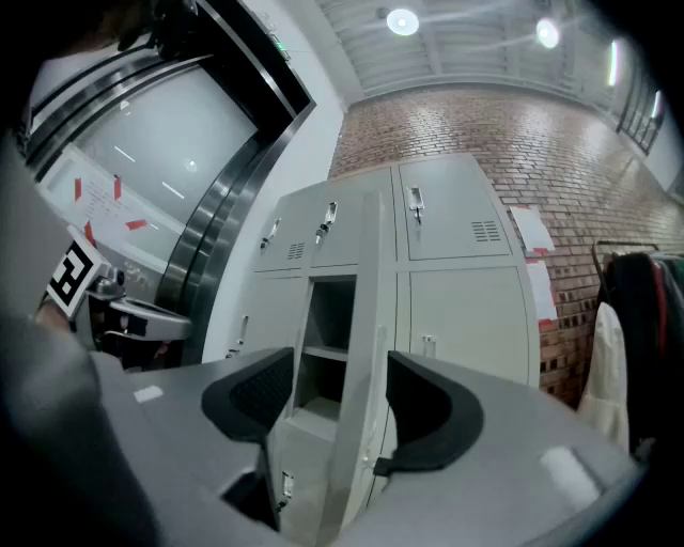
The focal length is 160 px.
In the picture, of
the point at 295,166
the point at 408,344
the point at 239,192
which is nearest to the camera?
the point at 408,344

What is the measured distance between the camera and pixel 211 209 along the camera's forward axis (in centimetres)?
64.4

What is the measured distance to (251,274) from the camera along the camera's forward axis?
628 millimetres

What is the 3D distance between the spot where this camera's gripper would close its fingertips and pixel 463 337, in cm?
30.8

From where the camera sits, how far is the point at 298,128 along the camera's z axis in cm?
96.5

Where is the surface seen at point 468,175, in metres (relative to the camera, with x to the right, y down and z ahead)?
(0.407, -0.311, 0.398)

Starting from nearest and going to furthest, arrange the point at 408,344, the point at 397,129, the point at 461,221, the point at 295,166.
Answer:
the point at 408,344 → the point at 461,221 → the point at 295,166 → the point at 397,129

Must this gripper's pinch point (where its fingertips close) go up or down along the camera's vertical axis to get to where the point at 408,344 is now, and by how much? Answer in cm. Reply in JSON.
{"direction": "down", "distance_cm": 10.1}

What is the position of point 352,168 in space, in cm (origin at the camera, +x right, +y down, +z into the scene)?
(8.6, -97.1, 136.3)

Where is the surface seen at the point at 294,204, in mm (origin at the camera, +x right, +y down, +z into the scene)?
(-225, -311, 701)

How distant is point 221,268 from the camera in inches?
20.64

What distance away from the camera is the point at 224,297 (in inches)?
21.25

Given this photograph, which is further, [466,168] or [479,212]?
[466,168]

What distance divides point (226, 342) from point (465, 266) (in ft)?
2.65

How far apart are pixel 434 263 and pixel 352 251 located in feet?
0.74

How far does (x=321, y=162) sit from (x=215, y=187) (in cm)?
100.2

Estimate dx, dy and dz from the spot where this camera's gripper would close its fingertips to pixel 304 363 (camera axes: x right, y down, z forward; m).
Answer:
(-0.101, 0.203, 0.299)

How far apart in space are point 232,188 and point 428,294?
1.01 m

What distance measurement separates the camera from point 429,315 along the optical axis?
31.6 cm

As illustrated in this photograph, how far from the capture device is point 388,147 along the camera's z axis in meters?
1.31

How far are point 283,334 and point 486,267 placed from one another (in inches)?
22.13

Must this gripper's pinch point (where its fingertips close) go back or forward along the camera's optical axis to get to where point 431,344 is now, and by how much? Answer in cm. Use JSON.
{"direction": "forward", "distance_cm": 18.4}

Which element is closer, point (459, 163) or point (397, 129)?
point (459, 163)

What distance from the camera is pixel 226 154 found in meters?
0.70

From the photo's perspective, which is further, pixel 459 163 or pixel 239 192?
pixel 239 192

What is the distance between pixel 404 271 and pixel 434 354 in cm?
19.6

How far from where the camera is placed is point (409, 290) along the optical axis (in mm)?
355
